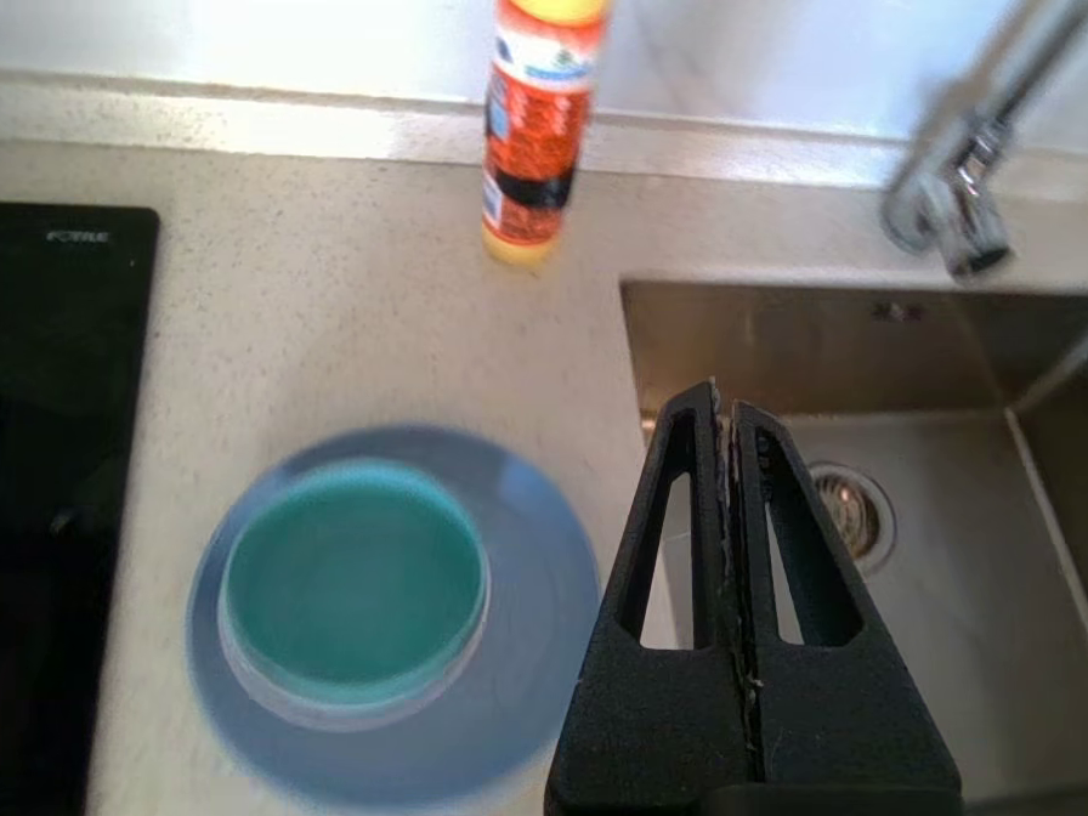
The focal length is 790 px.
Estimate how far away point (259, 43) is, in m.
0.484
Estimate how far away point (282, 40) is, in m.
0.485
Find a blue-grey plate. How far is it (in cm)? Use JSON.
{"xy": [424, 760], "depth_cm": 38.8}
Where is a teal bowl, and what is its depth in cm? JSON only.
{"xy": [353, 599], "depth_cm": 38.3}
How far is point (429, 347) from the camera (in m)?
0.510
